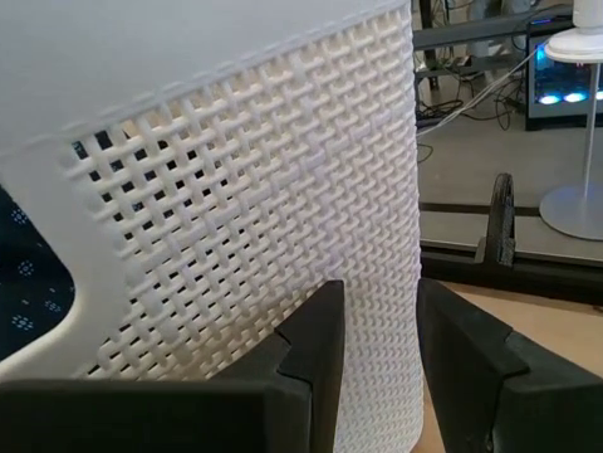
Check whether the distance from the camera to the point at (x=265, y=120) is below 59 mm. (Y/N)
N
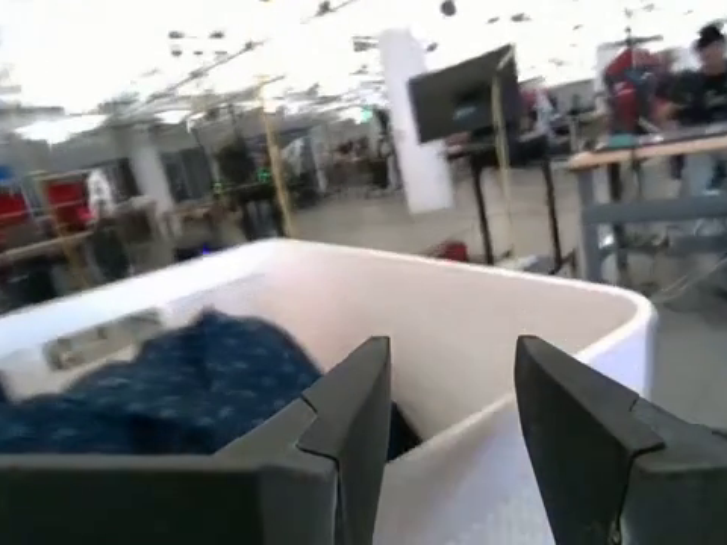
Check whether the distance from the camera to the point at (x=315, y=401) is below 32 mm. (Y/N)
N
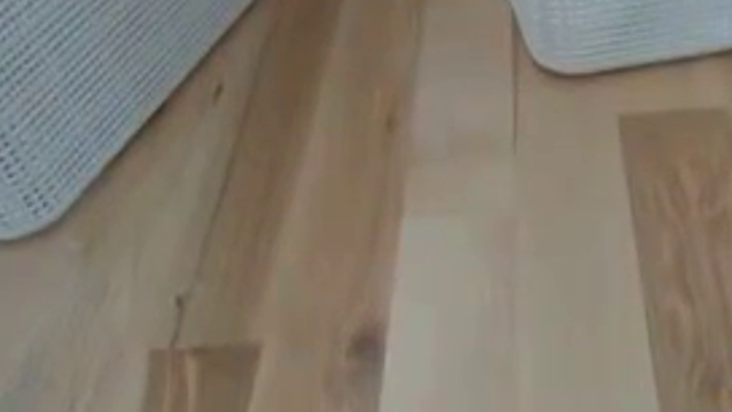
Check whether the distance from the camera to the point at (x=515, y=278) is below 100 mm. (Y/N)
N
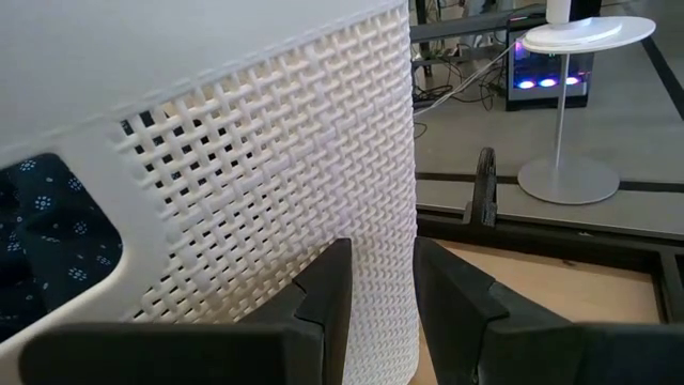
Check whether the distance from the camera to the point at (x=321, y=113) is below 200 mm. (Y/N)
Y
